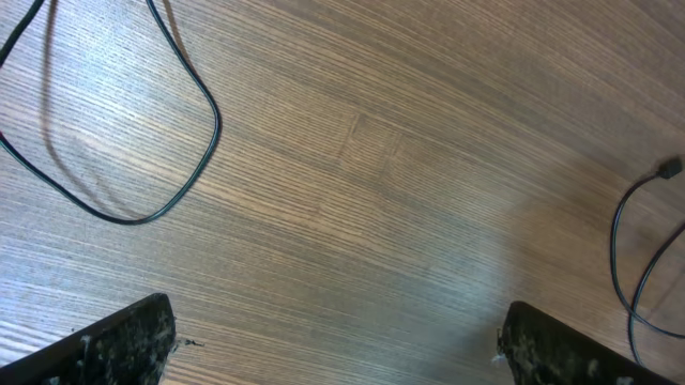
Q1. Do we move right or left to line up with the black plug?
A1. right

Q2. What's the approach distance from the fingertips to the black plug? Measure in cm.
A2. 23.2

